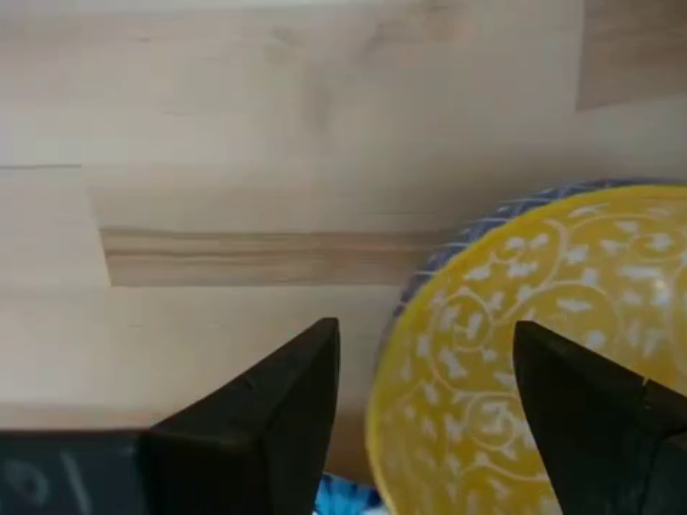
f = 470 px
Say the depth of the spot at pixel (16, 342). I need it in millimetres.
182 millimetres
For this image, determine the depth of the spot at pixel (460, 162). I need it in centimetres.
14 centimetres
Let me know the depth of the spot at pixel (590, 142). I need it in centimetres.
14 centimetres
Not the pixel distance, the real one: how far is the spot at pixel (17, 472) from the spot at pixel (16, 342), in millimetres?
174 millimetres
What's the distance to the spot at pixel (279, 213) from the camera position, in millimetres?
155 millimetres
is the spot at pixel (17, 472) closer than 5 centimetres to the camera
yes
